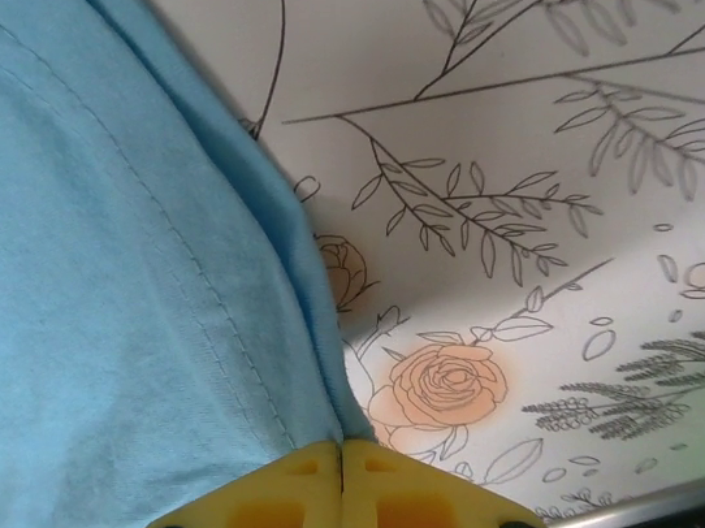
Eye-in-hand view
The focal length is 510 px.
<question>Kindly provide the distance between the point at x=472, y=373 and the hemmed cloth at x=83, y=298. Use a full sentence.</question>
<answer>A string stretched from the point at x=472, y=373 to the hemmed cloth at x=83, y=298 would measure 9.1cm.</answer>
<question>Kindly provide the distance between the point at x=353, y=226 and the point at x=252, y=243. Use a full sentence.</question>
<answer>A string stretched from the point at x=353, y=226 to the point at x=252, y=243 would measure 2.0cm.</answer>
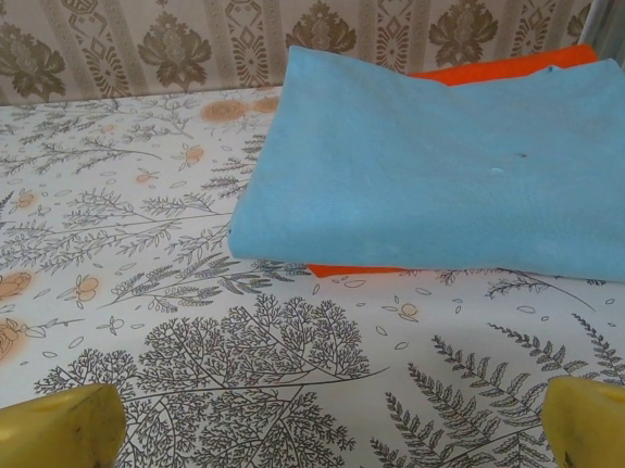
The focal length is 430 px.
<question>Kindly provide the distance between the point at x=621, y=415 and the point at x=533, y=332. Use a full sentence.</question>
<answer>A string stretched from the point at x=621, y=415 to the point at x=533, y=332 would measure 14.1cm.</answer>
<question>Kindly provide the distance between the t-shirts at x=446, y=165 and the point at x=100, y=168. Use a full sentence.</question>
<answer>A string stretched from the t-shirts at x=446, y=165 to the point at x=100, y=168 would measure 24.7cm.</answer>
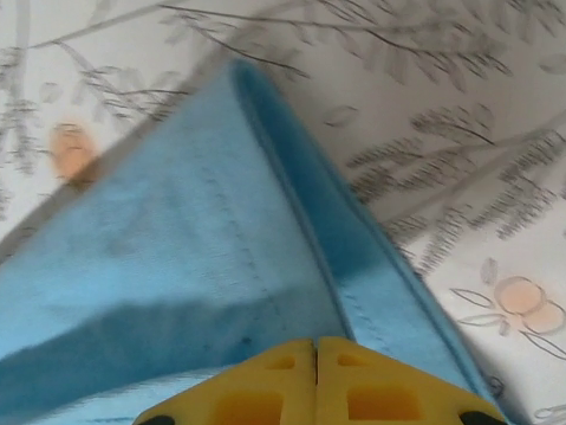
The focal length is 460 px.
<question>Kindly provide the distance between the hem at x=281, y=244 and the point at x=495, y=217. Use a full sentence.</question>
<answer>A string stretched from the hem at x=281, y=244 to the point at x=495, y=217 would measure 5.2cm.</answer>
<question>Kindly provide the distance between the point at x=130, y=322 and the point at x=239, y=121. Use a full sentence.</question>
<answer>A string stretched from the point at x=130, y=322 to the point at x=239, y=121 would measure 7.9cm.</answer>
